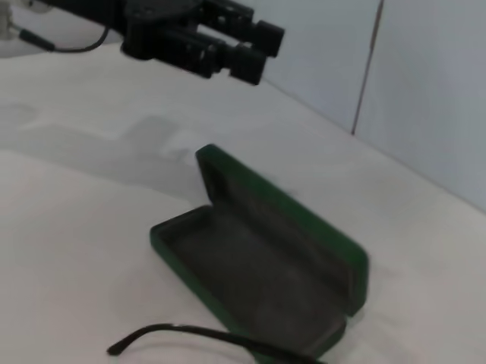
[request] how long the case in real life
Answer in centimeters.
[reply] About 14.8 cm
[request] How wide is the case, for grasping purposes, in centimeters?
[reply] About 9.3 cm
